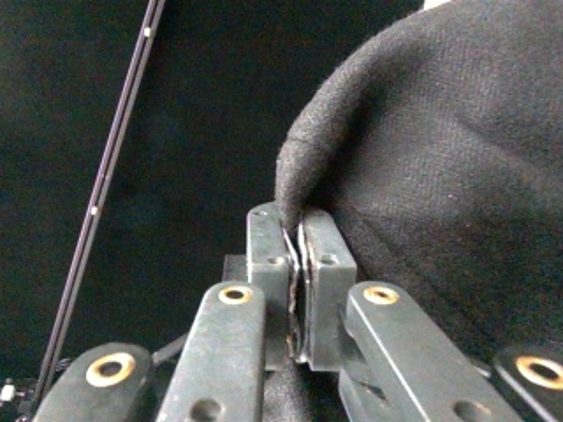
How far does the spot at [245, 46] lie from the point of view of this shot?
111.4 centimeters
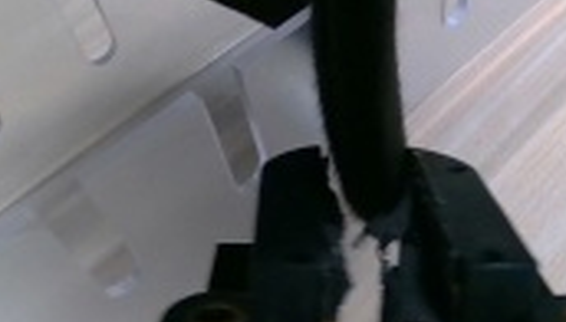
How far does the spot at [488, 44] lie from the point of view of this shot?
23.1 centimeters
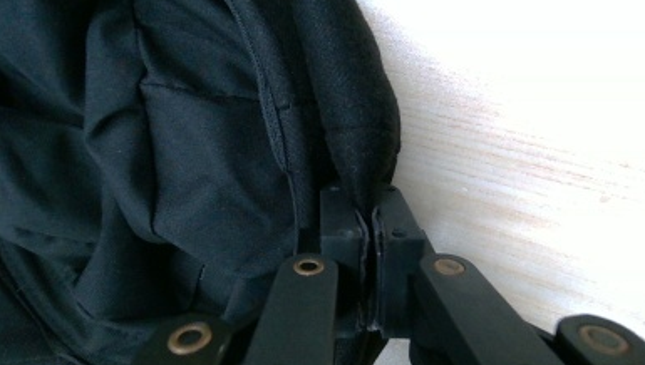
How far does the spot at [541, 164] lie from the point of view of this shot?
11.7 centimeters
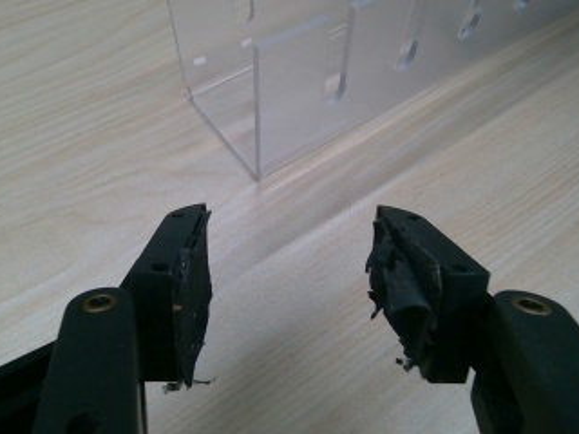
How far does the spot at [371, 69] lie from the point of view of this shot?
16.3 centimeters
